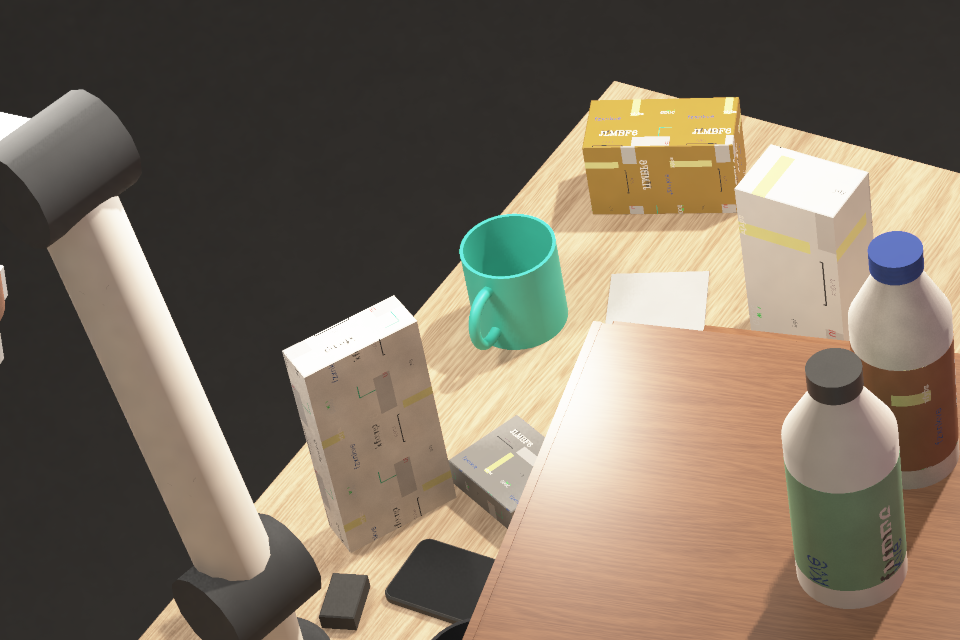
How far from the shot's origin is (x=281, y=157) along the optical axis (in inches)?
163.53

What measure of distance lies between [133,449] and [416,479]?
146.7 centimetres

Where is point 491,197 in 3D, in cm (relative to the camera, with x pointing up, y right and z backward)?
(17.1, 1.6, -401.9)

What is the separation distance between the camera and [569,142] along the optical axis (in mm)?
2697

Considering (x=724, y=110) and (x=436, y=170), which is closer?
(x=724, y=110)

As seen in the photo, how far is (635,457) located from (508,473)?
65.5 cm

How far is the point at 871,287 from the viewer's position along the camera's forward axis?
5.173ft

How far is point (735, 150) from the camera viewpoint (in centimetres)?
255.5

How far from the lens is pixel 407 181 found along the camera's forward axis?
160.30 inches

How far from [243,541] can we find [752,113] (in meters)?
2.08

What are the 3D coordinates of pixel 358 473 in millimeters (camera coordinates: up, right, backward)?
(-123, -97, -2306)

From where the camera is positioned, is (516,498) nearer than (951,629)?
No

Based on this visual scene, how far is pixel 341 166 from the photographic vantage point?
4.12 meters

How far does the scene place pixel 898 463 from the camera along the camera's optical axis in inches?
60.80

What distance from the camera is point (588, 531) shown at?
1.66 meters

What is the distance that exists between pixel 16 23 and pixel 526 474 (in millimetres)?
2355

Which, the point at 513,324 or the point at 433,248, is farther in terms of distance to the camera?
the point at 433,248

